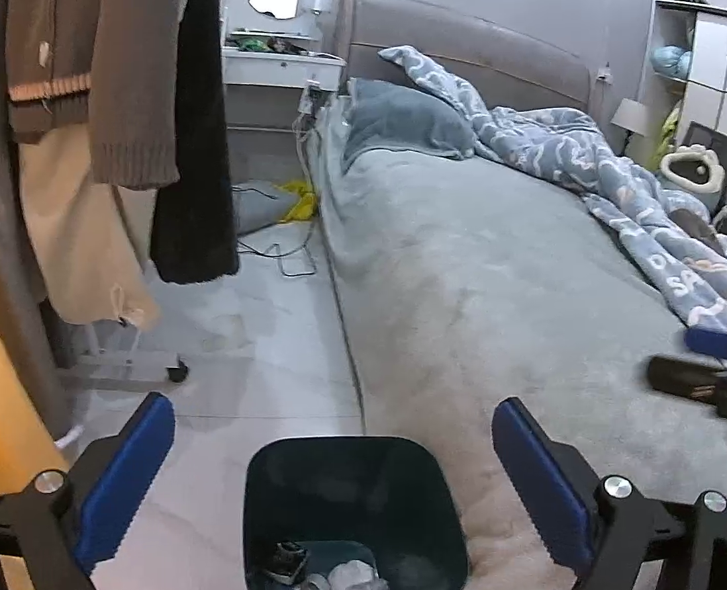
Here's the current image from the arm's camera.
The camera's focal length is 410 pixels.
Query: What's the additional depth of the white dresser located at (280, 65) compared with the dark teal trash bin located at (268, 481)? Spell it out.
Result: One hundred two centimetres.
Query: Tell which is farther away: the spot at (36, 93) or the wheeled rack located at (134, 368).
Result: The wheeled rack located at (134, 368).
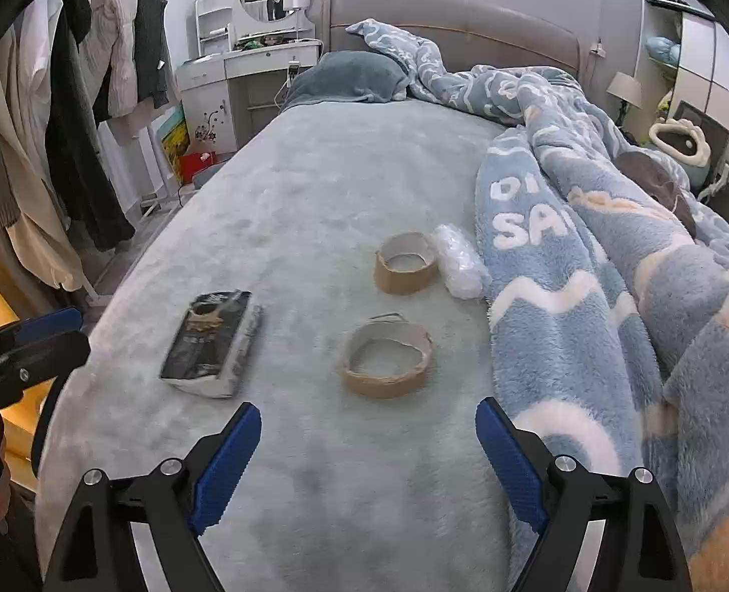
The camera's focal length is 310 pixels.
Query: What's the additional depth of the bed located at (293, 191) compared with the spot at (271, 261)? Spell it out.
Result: Nine centimetres.
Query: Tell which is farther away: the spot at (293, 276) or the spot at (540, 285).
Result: The spot at (293, 276).
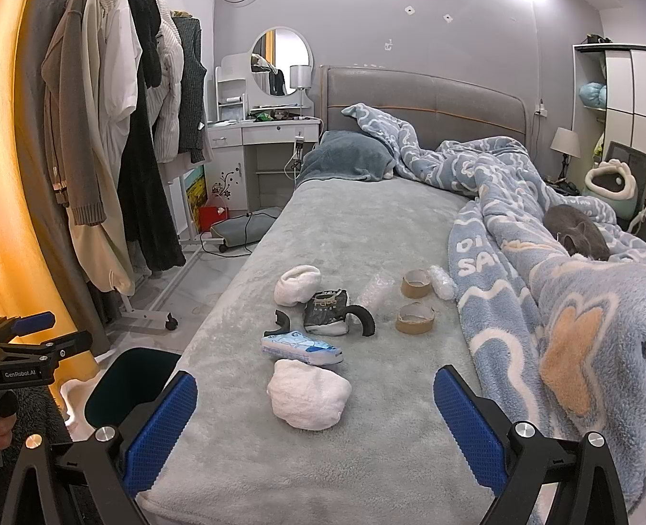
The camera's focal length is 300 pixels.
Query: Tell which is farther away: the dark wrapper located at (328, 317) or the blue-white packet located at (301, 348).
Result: The dark wrapper.
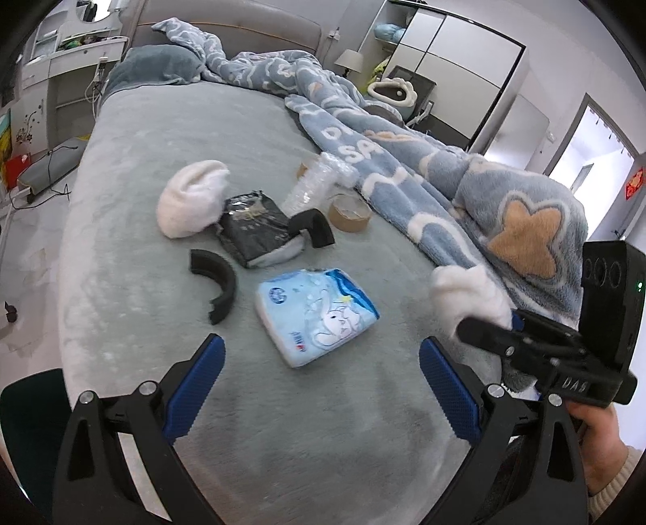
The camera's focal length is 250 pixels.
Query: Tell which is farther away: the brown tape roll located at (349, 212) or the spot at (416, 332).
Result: The brown tape roll located at (349, 212).
